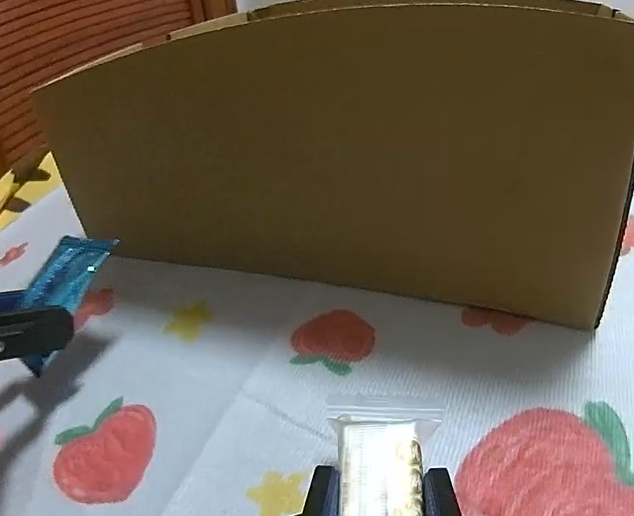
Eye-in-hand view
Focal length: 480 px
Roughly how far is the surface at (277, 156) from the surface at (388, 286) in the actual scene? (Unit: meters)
0.075 metres
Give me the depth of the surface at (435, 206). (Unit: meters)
0.174 metres
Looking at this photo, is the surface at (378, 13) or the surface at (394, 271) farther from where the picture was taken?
the surface at (394, 271)
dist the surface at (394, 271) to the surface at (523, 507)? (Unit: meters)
0.113 metres
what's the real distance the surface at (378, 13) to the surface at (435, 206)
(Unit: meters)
0.075 metres
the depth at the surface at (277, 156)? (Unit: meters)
0.192 metres
